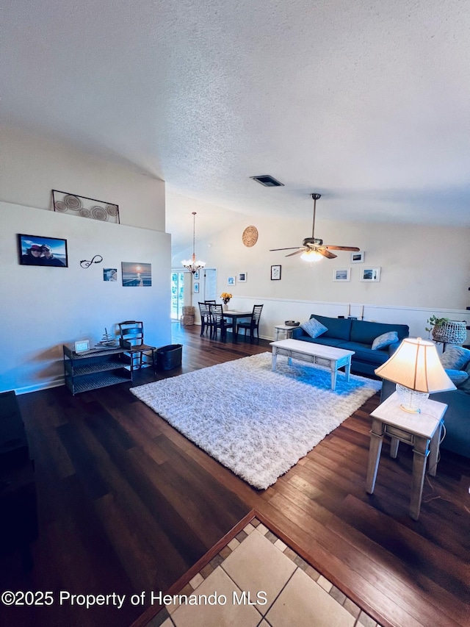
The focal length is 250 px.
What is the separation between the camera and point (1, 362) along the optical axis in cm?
318

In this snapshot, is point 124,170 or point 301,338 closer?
point 124,170

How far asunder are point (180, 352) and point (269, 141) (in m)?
3.61

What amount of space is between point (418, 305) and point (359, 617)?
494 cm

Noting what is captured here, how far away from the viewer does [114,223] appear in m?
4.02

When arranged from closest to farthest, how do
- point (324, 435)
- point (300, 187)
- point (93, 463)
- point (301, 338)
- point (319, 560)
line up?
point (319, 560) < point (93, 463) < point (324, 435) < point (300, 187) < point (301, 338)

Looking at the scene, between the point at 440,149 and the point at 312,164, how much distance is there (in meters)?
1.08

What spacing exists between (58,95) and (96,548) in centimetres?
355

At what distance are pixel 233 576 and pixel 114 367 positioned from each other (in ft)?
10.2

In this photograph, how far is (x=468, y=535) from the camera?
1548 millimetres

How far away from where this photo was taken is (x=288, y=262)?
6691 millimetres

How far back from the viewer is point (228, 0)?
1168 millimetres

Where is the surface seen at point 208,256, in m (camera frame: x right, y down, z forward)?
(-0.92, -2.00, 8.77)

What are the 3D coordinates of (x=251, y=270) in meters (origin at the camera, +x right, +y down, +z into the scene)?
(0.51, -1.31, 7.62)

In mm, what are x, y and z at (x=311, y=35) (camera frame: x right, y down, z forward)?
(384, -1388, 1240)

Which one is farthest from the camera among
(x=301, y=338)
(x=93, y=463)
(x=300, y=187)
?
(x=301, y=338)

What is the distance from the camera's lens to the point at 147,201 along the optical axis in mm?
4391

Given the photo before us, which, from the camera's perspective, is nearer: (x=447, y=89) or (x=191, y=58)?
(x=447, y=89)

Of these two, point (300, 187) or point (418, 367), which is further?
point (300, 187)

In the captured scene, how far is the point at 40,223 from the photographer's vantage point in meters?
3.34

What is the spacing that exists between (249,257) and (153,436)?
6039mm

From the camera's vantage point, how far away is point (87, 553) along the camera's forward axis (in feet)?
4.63

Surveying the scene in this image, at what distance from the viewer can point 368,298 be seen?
17.7 feet
